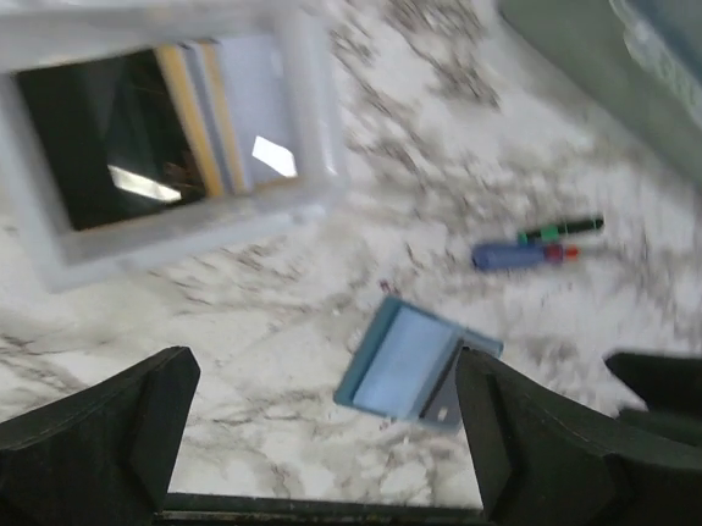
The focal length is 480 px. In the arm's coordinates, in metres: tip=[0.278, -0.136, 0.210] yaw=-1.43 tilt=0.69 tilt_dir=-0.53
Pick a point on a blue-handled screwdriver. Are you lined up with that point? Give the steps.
Blue-handled screwdriver: pixel (492, 256)
Spot straight below the gripper: (198, 234)
Error right in the picture: about 0.241 m
Error up in the picture: about -0.038 m
Picture right, in the arm's axes = (cos(yaw), sin(yaw)) = (cos(-1.43), sin(-1.43)) = (0.140, -0.990)
Picture up, in the arm's axes = (-sin(yaw), cos(yaw)) = (0.990, 0.140)
Move = error right * picture right + error up * picture up = 0.241 * (0.140, -0.990) + (-0.038) * (0.990, 0.140) = (-0.004, -0.244) m
Target = tip + move = (0.278, -0.136) + (-0.004, -0.244) = (0.274, -0.380) m
Length of the move = sqrt((-0.004)^2 + (-0.244)^2) = 0.244 m
Lined up (within 0.02 m)? 0.244 >= 0.02, so no
